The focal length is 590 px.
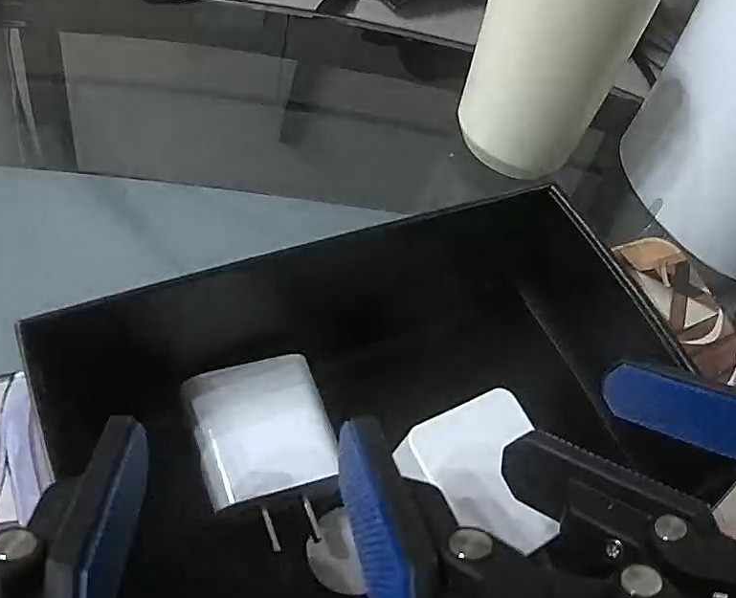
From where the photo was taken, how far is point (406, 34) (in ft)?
1.329

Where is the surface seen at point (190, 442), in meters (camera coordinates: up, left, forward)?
(-0.045, 0.053, 0.171)

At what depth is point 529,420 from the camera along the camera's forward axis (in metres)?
0.204

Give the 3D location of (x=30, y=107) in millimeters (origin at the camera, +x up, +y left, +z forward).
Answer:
(115, 195, 292)

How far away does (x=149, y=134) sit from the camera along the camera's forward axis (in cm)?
29.7

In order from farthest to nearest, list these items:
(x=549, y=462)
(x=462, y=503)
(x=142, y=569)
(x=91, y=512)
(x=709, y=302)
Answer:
(x=709, y=302), (x=462, y=503), (x=142, y=569), (x=549, y=462), (x=91, y=512)

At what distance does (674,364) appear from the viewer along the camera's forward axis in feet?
0.553

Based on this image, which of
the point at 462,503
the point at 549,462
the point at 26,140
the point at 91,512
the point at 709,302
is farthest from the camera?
the point at 709,302

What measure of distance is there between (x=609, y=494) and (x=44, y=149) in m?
0.300

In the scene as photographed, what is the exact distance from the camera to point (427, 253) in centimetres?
18.5

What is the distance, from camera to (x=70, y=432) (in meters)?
0.125

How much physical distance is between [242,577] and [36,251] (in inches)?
6.51

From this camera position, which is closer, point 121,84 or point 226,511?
point 226,511

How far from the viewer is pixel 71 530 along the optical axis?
0.075 metres

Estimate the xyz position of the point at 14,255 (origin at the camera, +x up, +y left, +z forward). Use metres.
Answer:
(0.018, 0.152, 0.222)

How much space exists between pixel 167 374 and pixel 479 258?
112mm

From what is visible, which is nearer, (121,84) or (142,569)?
(142,569)

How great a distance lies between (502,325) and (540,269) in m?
0.028

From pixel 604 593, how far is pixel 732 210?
0.312m

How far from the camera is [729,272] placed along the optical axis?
33.0 centimetres

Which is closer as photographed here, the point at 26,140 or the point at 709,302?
the point at 26,140

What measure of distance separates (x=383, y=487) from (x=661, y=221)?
0.316m

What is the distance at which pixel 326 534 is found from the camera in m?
0.171
